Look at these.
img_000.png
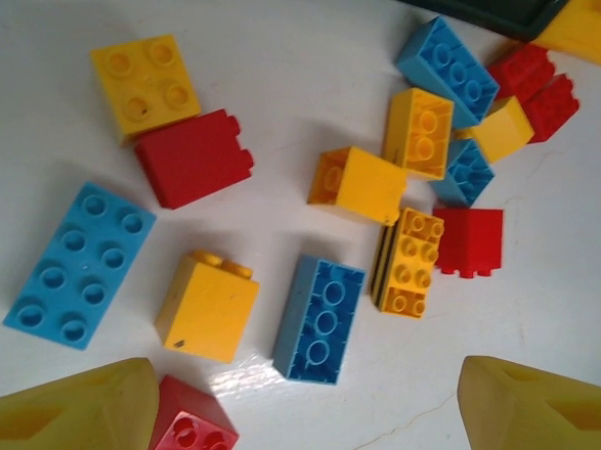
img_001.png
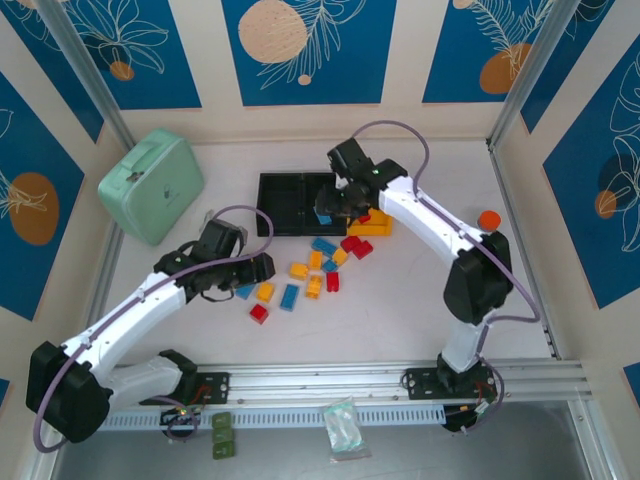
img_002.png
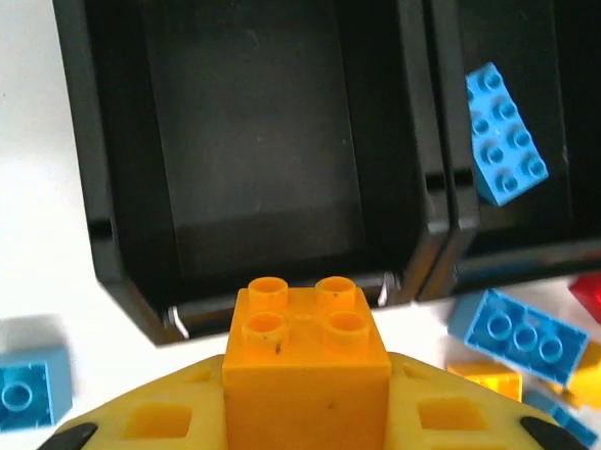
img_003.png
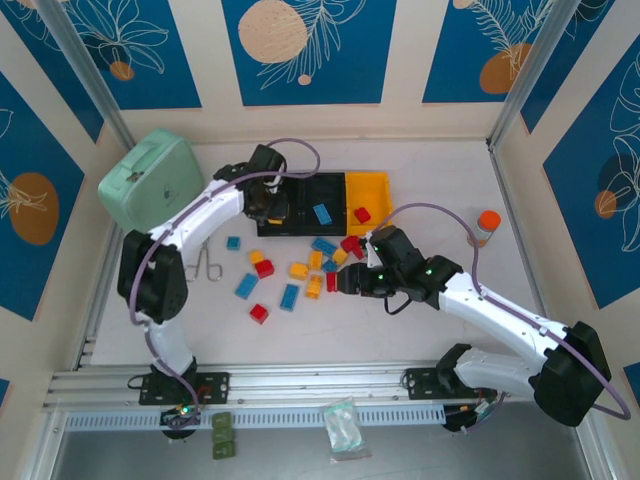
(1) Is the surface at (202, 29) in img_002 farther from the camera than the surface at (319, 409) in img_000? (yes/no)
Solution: No
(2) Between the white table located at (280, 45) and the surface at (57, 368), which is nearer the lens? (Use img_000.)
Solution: surface at (57, 368)
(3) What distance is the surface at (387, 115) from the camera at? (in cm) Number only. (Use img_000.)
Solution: 25.0
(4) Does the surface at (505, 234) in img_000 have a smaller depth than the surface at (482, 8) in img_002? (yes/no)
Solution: No
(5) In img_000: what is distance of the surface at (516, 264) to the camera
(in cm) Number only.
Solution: 31.2
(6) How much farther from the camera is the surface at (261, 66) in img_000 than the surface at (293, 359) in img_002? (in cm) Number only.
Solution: 13.8
